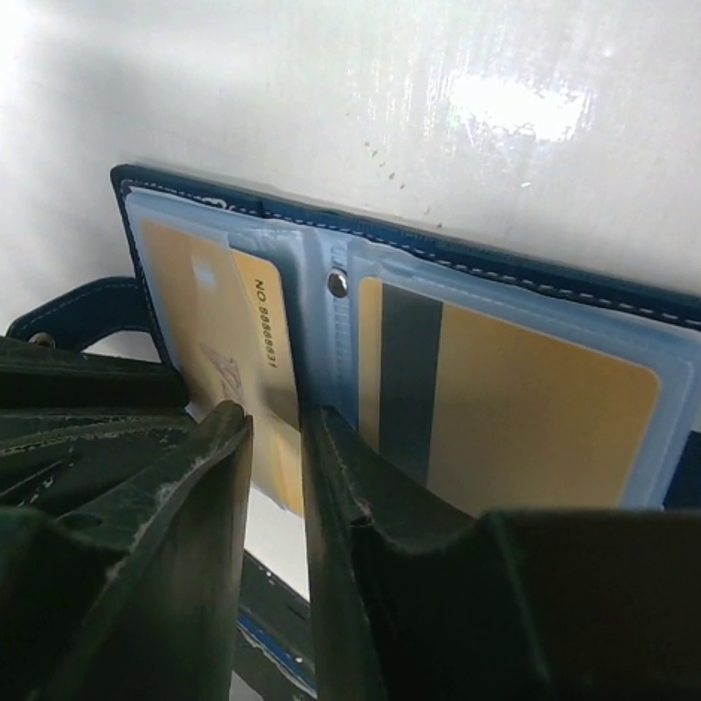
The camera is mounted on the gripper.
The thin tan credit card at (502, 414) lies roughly 60 millimeters from the fingertips.
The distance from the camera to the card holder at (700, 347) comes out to 81 millimeters.
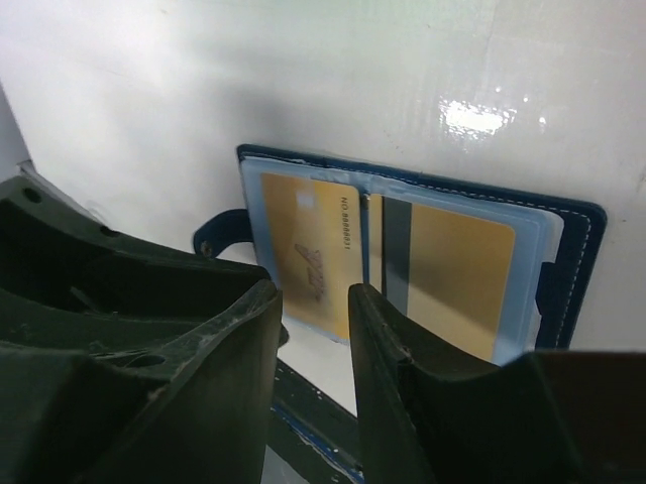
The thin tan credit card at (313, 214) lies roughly 41 millimeters from the fingertips.
